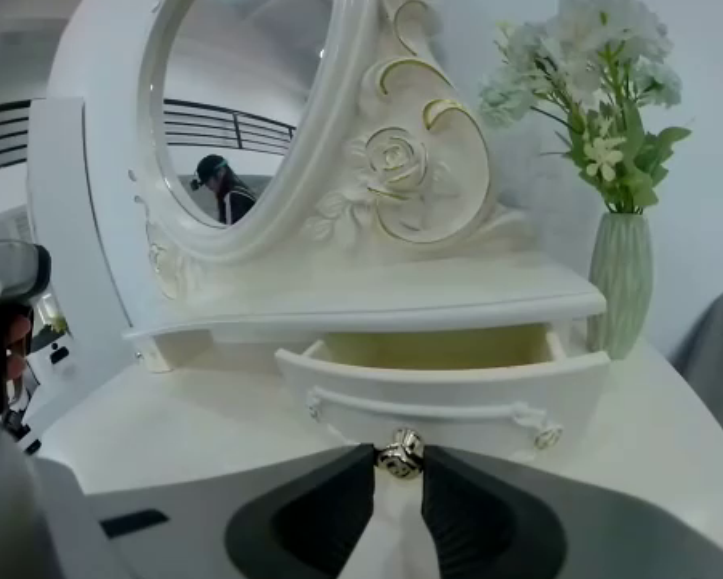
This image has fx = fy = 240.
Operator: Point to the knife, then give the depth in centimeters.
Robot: I can't answer that: there isn't a knife in the photo.
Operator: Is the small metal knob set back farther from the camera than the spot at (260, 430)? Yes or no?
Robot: No.
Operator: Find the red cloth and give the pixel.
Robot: I'd need a view that shows the red cloth, and this one doesn't.
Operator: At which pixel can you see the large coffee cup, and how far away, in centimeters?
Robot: I can't find the large coffee cup in this picture.
